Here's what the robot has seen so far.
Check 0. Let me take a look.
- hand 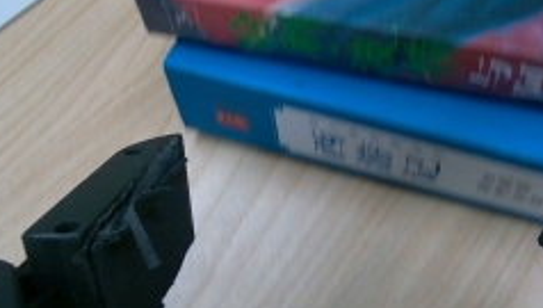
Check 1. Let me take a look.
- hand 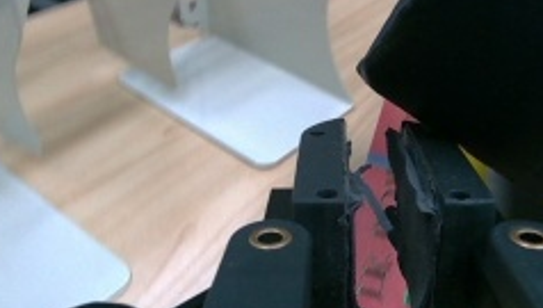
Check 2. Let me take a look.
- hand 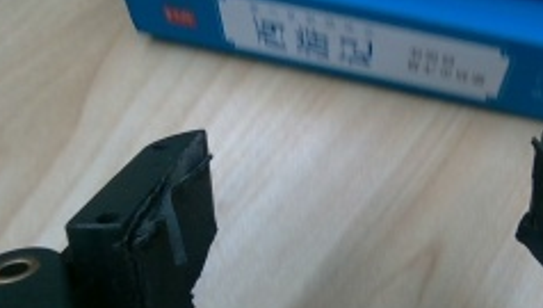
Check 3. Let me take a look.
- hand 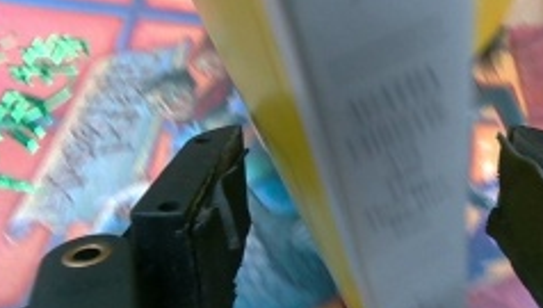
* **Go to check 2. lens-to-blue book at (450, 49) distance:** 13.0cm.
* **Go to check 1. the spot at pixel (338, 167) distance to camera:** 9.3cm.
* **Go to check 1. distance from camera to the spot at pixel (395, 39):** 9.3cm.
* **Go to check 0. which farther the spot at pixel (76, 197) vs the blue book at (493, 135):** The blue book at (493, 135).
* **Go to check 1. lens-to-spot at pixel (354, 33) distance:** 40.2cm.
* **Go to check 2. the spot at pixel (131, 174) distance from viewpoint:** 8.7cm.
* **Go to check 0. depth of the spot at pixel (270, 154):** 16.2cm.
